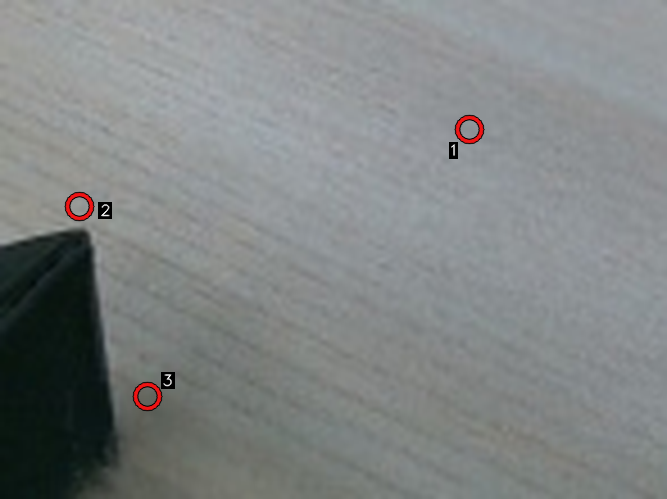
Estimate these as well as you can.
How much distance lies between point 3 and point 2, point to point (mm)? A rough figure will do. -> 24 mm.
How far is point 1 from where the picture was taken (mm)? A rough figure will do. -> 112 mm.
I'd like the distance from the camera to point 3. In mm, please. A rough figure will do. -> 105 mm.
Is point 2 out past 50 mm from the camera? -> Yes.
